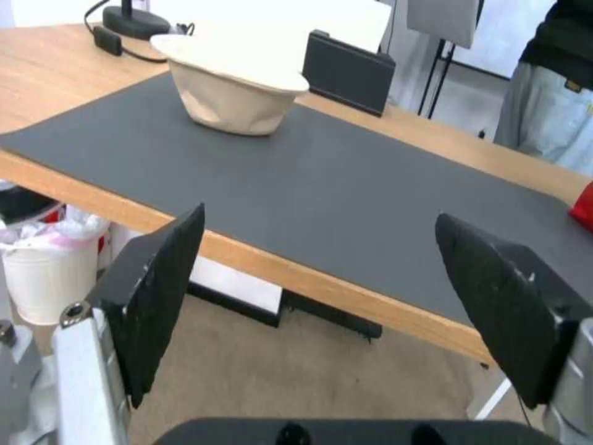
camera-to-shallow beige bowl near [231, 86] distance (cm):
37
the white bin near [49, 271] depth estimate (cm):
88
straight-line distance the white bin near [49, 271] to the spot at pixel [202, 353] (cm):
52
the spot at pixel [554, 111] camera range (cm):
110
farther from viewpoint the spot at pixel [576, 376] vs the spot at pixel [140, 121]:
spot at pixel [140, 121]
closer to camera (the spot at pixel [102, 422] vs the spot at pixel [403, 241]):
spot at pixel [102, 422]
lens-to-spot at pixel [202, 353] distance (cm):
112
the spot at pixel [383, 297] distance from lens (cm):
28
